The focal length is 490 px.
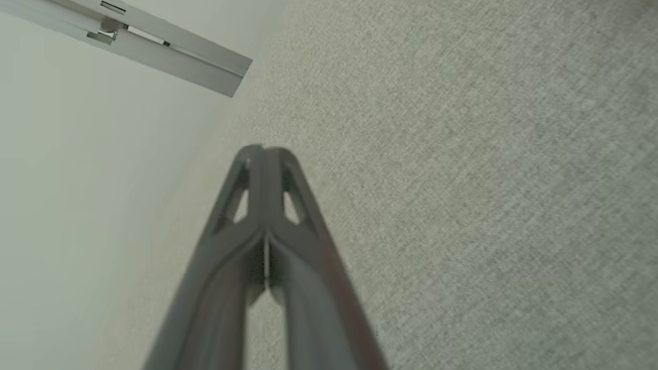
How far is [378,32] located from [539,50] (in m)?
0.099

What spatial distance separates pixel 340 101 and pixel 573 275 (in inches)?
5.95

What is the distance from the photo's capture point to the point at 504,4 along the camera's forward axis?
0.196 meters

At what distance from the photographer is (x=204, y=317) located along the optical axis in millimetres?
66

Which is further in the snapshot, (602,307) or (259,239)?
(602,307)

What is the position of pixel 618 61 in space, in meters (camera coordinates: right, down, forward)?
(0.086, -0.038, 0.158)

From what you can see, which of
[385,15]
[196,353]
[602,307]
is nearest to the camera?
[196,353]

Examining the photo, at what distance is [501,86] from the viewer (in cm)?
18.9

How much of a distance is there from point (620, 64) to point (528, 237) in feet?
0.194

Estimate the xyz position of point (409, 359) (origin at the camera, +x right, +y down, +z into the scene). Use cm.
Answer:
(2.8, 6.3, 19.7)

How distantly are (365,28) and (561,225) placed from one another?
0.155 meters

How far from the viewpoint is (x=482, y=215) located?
18.4cm

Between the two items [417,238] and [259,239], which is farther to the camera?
[417,238]

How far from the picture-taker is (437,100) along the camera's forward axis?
214 millimetres

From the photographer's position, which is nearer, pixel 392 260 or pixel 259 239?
pixel 259 239

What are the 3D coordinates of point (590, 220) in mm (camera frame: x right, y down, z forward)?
(74, 9, 156)

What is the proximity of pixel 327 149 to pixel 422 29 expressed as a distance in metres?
0.080

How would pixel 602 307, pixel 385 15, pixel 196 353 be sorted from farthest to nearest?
1. pixel 385 15
2. pixel 602 307
3. pixel 196 353

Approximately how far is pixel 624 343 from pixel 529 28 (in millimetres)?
106

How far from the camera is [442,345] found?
18.7 cm

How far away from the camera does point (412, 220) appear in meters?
0.209

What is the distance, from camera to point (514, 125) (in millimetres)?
181

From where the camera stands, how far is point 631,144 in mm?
151
